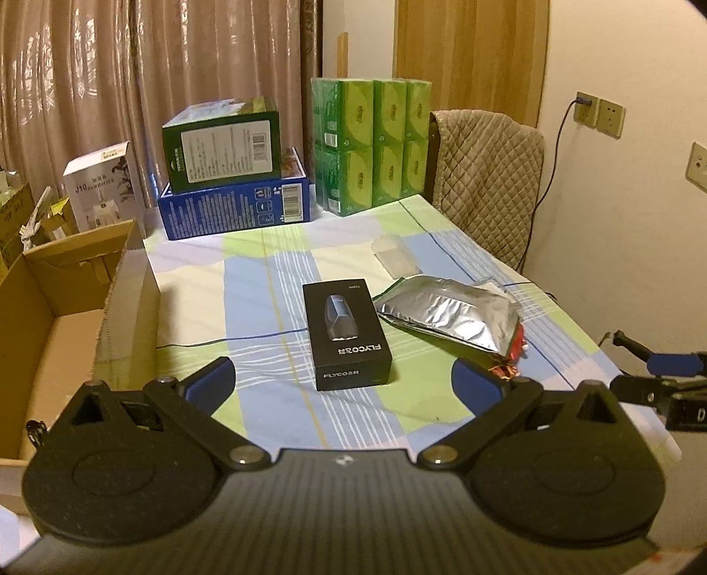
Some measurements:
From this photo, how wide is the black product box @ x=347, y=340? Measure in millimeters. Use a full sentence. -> The span of the black product box @ x=347, y=340 from edge to edge is 77 millimeters.
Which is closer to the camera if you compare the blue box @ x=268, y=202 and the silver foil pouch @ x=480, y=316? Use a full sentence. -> Depth-wise, of the blue box @ x=268, y=202 and the silver foil pouch @ x=480, y=316, the nearer is the silver foil pouch.
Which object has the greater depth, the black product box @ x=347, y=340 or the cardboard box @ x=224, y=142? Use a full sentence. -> From the camera's viewpoint, the farther of the black product box @ x=347, y=340 and the cardboard box @ x=224, y=142 is the cardboard box.
